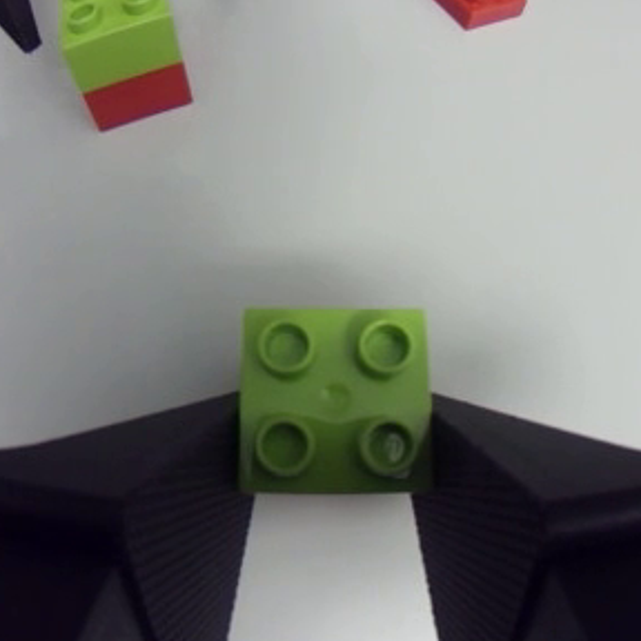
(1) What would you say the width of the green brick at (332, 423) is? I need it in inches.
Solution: 1.2 in
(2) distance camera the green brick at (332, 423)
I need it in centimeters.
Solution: 8.0 cm
